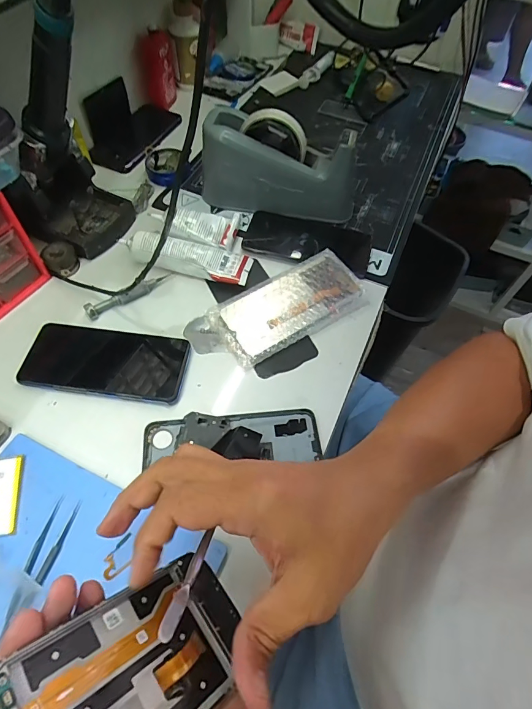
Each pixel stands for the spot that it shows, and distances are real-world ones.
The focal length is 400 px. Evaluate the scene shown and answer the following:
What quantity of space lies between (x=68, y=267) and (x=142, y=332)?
0.135 m

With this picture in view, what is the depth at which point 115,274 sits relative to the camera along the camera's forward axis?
49.2cm

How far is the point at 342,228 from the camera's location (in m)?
0.540

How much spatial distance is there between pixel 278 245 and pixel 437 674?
51.1 centimetres

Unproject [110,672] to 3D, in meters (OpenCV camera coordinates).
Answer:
(-0.075, 0.153, 0.193)

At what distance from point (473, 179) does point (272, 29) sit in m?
0.710

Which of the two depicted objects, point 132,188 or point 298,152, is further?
point 132,188

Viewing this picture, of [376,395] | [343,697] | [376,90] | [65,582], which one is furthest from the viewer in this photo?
[376,90]

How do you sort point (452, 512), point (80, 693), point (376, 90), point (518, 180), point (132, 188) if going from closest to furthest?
point (80, 693) < point (452, 512) < point (132, 188) < point (376, 90) < point (518, 180)

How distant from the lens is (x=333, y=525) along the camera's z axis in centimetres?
21.2

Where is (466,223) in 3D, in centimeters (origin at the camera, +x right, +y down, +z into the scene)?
(59.9, -39.0, 119.8)

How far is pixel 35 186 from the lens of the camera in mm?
451

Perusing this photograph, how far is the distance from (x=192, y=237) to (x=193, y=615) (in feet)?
1.329

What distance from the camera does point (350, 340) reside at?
452 millimetres

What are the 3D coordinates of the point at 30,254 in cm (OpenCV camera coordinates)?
(-26.1, -11.1, 44.4)

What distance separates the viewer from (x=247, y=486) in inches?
8.45

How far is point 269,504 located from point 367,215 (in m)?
0.464

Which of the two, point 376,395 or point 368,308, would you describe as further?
point 376,395

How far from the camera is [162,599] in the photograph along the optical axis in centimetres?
23.2

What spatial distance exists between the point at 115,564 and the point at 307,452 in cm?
18.5

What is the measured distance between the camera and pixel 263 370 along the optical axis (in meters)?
0.423

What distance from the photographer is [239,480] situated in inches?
8.65

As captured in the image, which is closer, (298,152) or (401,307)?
(298,152)
